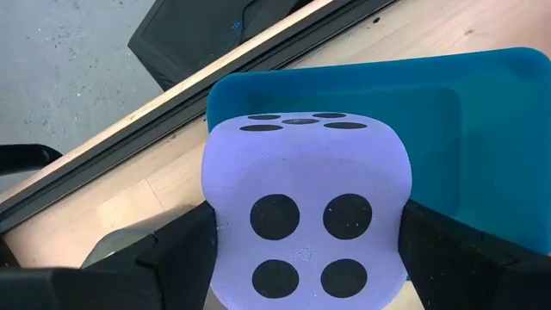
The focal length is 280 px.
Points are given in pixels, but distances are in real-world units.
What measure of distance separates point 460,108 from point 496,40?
5.3cm

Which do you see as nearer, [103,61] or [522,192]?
[522,192]

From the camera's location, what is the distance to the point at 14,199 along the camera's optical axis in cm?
22.0

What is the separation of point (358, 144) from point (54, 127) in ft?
3.992

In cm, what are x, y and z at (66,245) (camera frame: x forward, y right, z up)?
(24.4, -18.6, -7.8)

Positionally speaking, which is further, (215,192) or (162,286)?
(215,192)

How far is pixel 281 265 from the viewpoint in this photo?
0.311 feet

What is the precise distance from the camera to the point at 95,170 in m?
0.212

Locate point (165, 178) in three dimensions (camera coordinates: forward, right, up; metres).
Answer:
(0.229, -0.092, -0.017)

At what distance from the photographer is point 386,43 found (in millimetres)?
202

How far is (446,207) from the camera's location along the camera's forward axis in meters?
0.212

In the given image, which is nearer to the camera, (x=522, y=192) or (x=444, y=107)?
(x=522, y=192)

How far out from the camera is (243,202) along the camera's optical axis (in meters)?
0.090

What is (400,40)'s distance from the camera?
0.201m

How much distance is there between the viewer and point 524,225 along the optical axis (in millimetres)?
160

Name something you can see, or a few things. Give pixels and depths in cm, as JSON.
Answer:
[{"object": "purple spotted die", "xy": [306, 207], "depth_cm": 9.1}]

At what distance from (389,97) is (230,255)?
16.7 centimetres

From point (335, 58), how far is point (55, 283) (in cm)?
20.5
